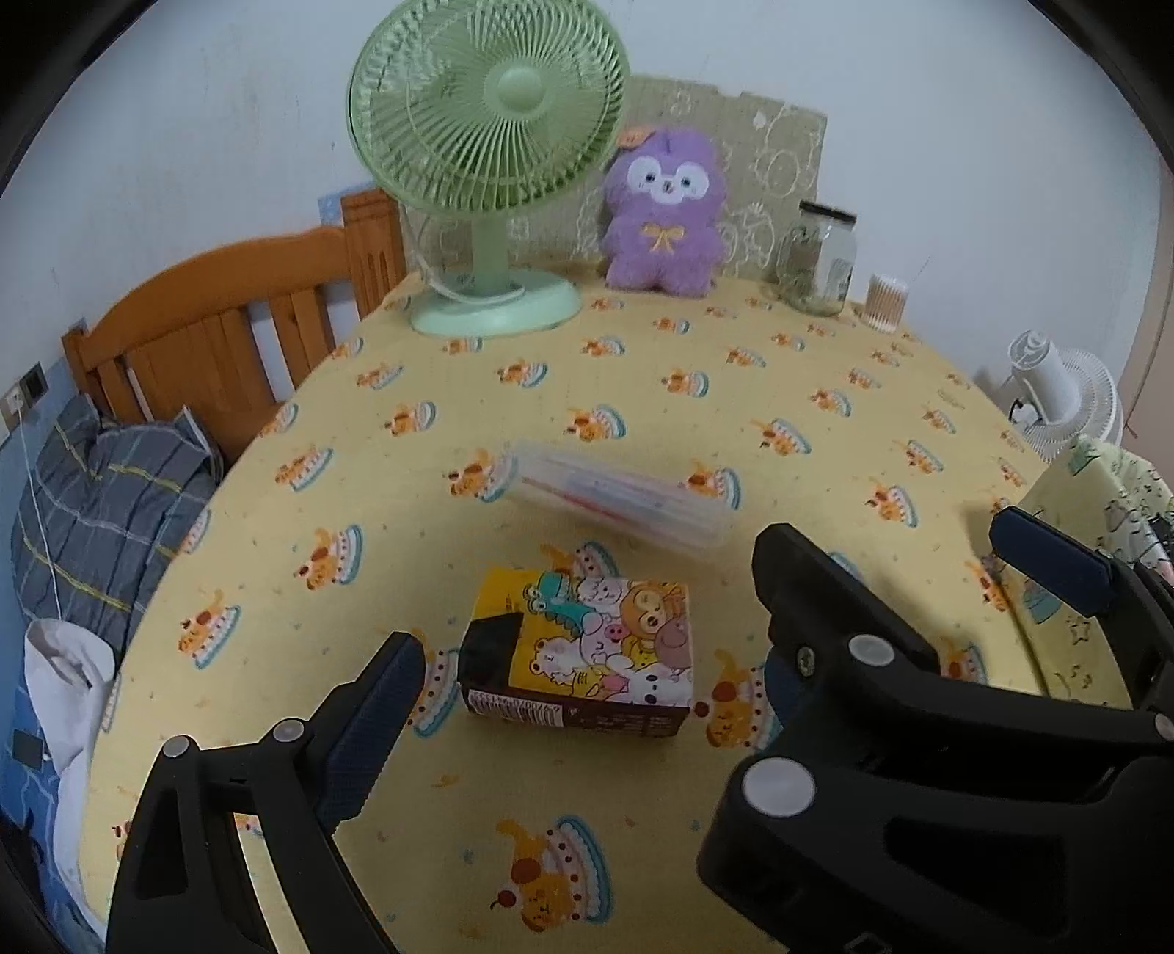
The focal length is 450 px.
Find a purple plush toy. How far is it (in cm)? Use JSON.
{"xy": [662, 190], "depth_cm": 39.8}
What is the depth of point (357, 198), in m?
0.42
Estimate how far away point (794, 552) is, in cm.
8.5
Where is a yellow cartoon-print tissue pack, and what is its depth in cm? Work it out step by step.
Position in the image: (560, 650)
Edges: (463, 640), (692, 662)
Apparent size = sqrt((692 - 463)^2 + (662 - 640)^2) = 230 px
Actual size: about 7.3 cm
Depth = focal length * actual size / apparent size = 450 * 7.3 / 230 = 14.3 cm
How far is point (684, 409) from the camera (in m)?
0.28
